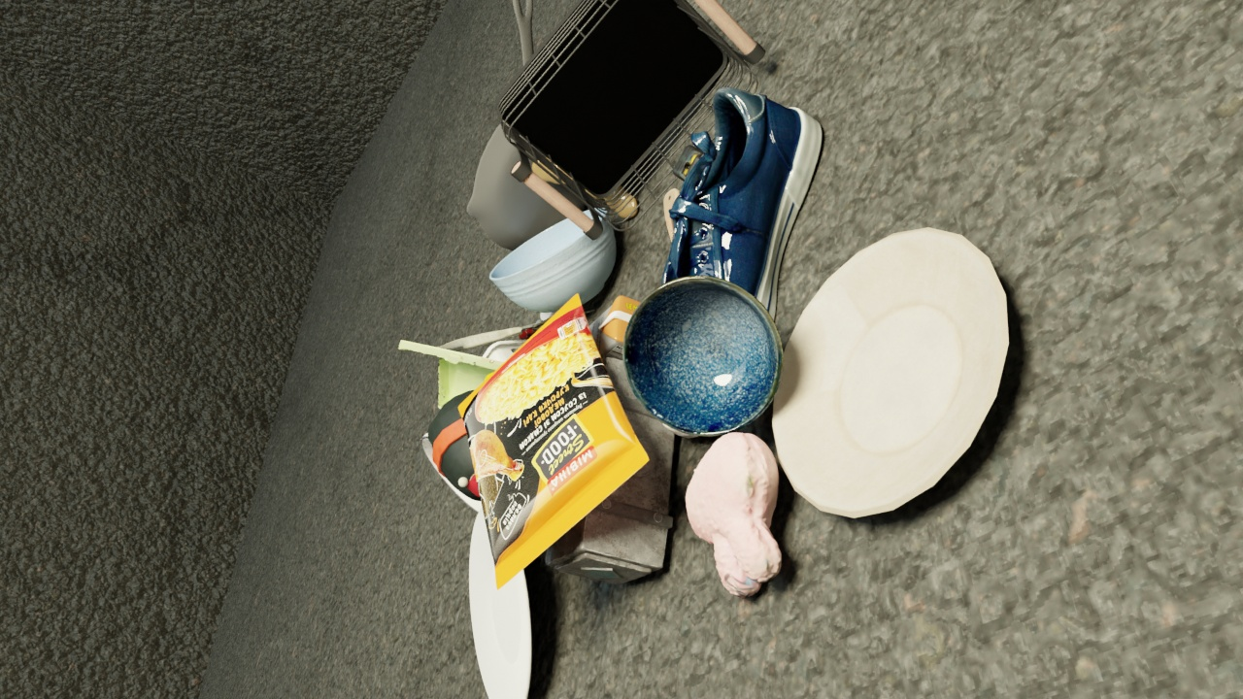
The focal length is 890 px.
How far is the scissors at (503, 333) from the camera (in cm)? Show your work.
Edge pixels: (443, 348), (553, 314)
Real span across the view ≈ 13.5 cm
Span in the image = √((553 − 443)² + (348 − 314)²) = 115 px
Depth = focal length × real span / span in the image = 890 × 13.5 / 115 = 104.5 cm
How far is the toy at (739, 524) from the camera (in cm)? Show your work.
Edge pixels: (734, 431), (740, 596)
Real span across the view ≈ 11.5 cm
Span in the image = √((740 − 734)² + (596 − 431)²) = 165 px
Depth = focal length × real span / span in the image = 890 × 11.5 / 165 = 62.0 cm
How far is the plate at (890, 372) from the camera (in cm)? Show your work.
Edge pixels: (892, 234), (892, 511)
Real span across the view ≈ 17.5 cm
Span in the image = 511 − 234 = 277 px
Depth = focal length × real span / span in the image = 890 × 17.5 / 277 = 56.2 cm
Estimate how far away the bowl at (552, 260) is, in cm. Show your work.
Edge pixels: (503, 294), (613, 230)
Real span across the view ≈ 14.4 cm
Span in the image = √((613 − 503)² + (294 − 230)²) = 127 px
Depth = focal length × real span / span in the image = 890 × 14.4 / 127 = 100.9 cm
